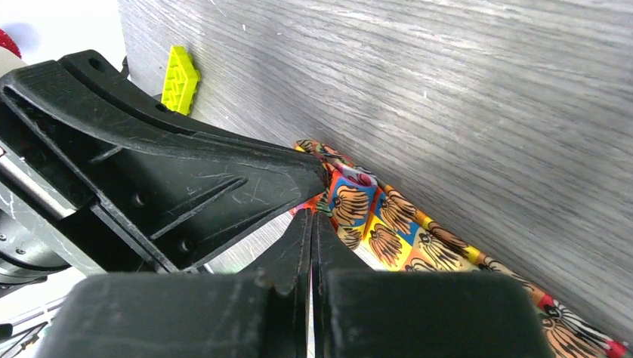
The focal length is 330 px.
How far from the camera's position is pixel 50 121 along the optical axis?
0.119m

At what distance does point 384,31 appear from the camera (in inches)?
4.95

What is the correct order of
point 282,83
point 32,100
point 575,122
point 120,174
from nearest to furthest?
1. point 575,122
2. point 32,100
3. point 120,174
4. point 282,83

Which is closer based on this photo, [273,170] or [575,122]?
[575,122]

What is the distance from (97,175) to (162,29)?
228mm

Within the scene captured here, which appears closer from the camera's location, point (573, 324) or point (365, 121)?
point (573, 324)

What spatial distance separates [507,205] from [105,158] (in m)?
0.150

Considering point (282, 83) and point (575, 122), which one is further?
point (282, 83)

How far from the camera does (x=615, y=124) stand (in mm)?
83

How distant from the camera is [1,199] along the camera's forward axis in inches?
4.59

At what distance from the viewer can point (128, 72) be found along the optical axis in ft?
1.433

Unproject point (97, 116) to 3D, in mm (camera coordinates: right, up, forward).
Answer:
(-83, 23, 123)

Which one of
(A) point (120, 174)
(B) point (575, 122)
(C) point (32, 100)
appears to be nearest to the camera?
(B) point (575, 122)

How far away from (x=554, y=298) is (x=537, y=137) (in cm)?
5.4

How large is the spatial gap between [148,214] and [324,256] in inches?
3.68

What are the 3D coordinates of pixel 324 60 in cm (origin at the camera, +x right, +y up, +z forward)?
(0.4, 5.6, 15.4)

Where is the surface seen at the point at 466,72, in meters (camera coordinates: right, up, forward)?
(0.049, 0.035, 0.107)

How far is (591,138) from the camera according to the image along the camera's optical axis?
3.43 inches

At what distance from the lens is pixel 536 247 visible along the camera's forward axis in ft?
0.345

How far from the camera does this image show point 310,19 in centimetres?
15.4

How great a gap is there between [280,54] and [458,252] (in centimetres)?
13.3

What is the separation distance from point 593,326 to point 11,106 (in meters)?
0.202

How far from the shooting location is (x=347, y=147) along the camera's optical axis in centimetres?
15.9
